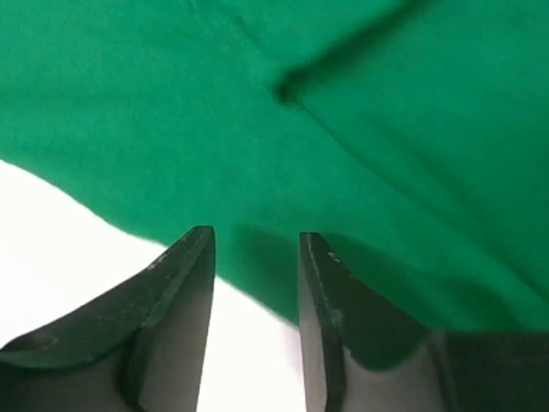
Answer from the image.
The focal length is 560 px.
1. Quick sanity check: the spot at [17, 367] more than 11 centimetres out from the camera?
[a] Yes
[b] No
b
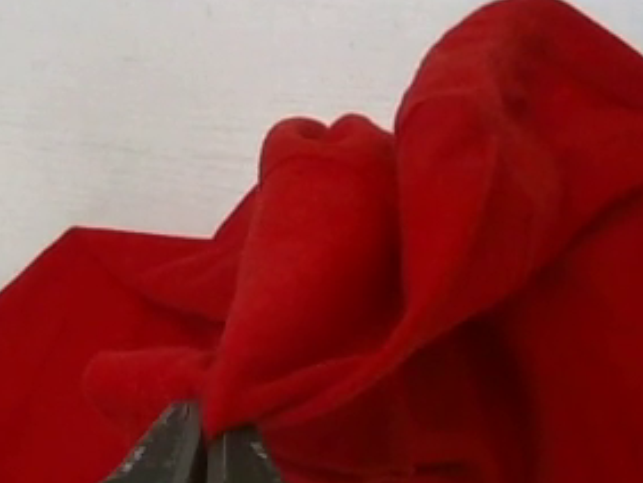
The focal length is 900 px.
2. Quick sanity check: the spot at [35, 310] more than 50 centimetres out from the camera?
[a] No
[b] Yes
a
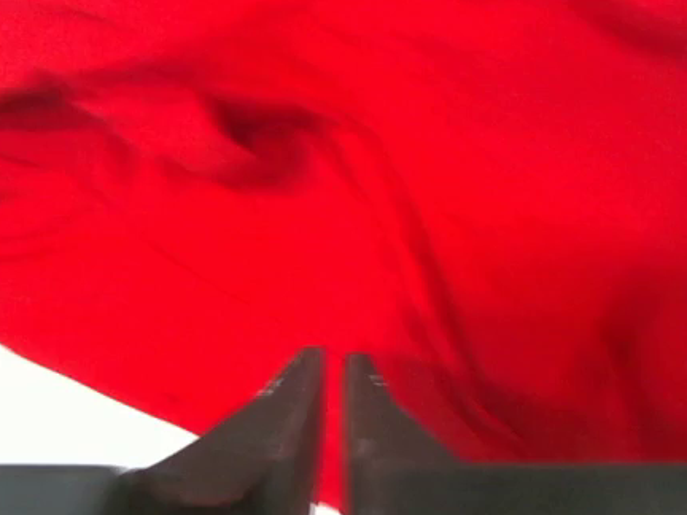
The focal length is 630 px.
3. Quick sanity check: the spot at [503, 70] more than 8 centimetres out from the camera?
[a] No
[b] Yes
b
